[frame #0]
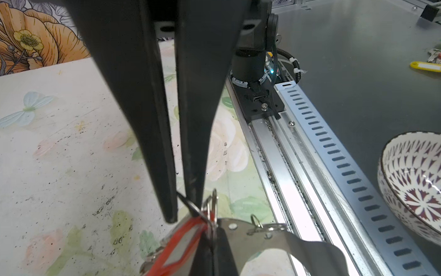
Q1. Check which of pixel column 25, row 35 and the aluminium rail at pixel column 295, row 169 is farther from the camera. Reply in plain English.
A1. That would be pixel column 25, row 35.

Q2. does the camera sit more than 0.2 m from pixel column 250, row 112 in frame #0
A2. yes

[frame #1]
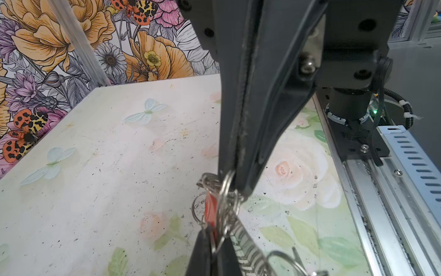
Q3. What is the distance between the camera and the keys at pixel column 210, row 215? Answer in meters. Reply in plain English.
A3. 0.09 m or so.

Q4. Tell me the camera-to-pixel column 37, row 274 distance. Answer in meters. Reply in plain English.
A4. I'd say 0.31 m.

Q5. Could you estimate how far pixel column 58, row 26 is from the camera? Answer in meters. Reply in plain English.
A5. Its depth is about 0.65 m.

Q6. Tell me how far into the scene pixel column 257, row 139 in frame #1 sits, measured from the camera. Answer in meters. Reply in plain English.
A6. It's roughly 0.08 m from the lens.

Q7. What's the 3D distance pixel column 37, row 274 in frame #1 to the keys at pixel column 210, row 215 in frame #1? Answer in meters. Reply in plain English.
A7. They're about 0.38 m apart.

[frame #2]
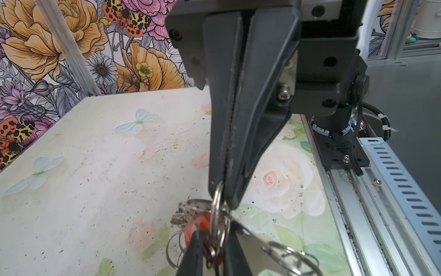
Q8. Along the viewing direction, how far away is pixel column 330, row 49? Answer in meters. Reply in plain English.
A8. The depth is 0.11 m.

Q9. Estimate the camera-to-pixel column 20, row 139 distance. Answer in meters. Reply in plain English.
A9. Looks like 0.58 m.

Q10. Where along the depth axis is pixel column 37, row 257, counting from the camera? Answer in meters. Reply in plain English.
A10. 0.33 m from the camera.

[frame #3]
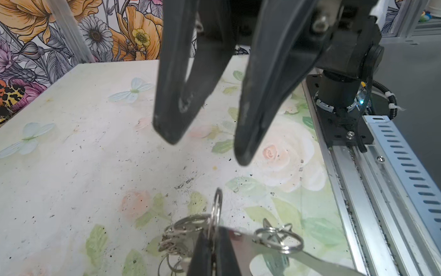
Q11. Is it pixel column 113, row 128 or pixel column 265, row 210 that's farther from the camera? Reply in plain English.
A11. Probably pixel column 113, row 128.

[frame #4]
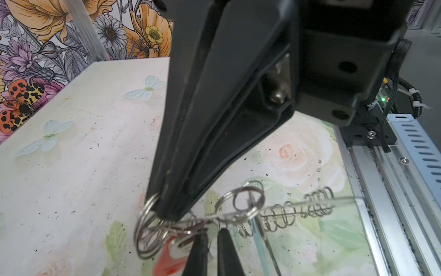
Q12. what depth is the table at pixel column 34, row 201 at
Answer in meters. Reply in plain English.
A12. It's about 0.35 m away.

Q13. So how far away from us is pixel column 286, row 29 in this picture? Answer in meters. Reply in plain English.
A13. The depth is 0.06 m.

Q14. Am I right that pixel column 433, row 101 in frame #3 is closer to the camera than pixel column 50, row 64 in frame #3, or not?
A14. yes

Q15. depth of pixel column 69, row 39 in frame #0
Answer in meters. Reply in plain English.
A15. About 0.57 m.

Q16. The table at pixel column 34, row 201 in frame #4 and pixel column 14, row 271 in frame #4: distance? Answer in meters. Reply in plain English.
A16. Best guess: 0.10 m.

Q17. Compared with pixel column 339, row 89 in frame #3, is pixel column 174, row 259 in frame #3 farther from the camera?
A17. no

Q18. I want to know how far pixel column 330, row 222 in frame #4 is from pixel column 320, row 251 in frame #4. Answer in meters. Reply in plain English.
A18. It's about 0.04 m.

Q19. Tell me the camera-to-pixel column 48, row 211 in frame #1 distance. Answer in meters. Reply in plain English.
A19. Looks like 0.39 m.

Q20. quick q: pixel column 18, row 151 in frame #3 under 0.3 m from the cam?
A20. no

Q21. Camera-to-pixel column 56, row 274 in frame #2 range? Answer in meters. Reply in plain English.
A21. It's roughly 0.31 m from the lens.

